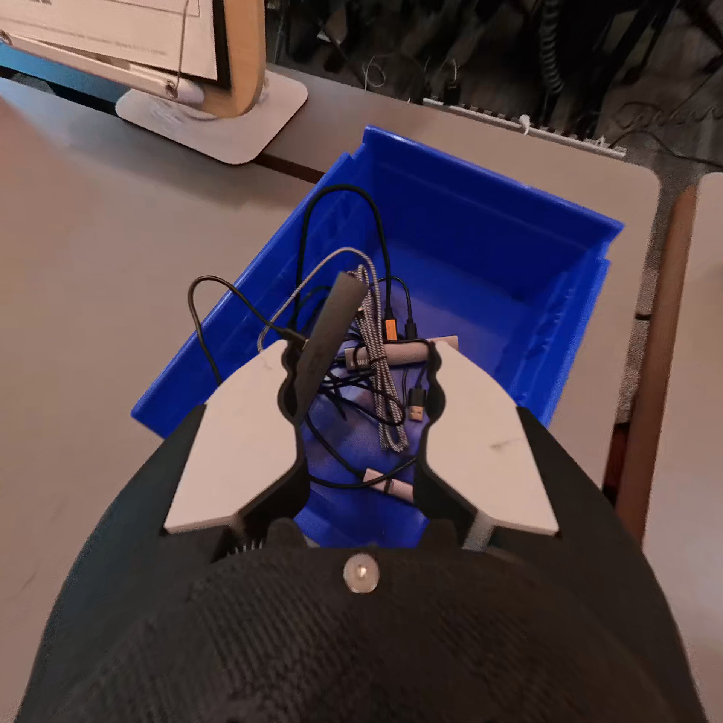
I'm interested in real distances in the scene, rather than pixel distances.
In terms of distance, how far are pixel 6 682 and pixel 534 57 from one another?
2.267 meters

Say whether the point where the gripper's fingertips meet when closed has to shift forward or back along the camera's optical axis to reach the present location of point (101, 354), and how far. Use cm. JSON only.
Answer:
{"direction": "forward", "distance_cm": 15.7}

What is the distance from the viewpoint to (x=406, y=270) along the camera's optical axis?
1.062 ft

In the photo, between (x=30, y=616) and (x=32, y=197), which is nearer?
(x=30, y=616)

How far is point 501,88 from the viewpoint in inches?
56.33

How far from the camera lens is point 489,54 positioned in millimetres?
1503

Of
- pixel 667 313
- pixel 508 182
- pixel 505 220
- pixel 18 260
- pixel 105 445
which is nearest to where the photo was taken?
pixel 508 182

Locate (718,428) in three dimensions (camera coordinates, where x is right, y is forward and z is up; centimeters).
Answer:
(29.8, 25.3, -5.6)

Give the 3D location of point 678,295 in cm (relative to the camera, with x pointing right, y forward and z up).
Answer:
(30.8, 29.5, 6.5)

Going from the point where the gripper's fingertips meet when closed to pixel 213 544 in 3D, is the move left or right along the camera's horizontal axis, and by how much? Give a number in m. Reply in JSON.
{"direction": "left", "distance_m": 0.028}

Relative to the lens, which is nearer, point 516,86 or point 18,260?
point 18,260

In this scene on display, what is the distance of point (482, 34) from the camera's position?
1.538 m

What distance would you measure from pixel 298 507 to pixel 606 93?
7.115 ft

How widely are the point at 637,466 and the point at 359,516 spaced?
9.42 inches

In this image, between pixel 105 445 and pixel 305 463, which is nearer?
pixel 305 463

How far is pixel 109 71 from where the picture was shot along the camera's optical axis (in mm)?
274

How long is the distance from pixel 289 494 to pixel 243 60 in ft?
1.121

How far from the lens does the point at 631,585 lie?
5.2 centimetres

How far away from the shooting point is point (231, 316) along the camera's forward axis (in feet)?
0.694

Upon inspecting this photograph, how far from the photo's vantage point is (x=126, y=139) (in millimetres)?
395

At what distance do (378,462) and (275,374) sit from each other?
0.610 ft

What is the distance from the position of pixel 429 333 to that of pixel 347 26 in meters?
2.005

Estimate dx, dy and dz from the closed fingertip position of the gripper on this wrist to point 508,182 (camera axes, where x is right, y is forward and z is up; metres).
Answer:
(0.111, 0.085, 0.127)

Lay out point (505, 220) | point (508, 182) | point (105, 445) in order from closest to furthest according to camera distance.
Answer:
point (508, 182)
point (505, 220)
point (105, 445)

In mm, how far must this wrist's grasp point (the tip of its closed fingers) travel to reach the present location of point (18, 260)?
441

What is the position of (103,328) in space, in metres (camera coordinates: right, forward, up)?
(-0.264, 0.310, 0.034)

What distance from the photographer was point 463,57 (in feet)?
4.863
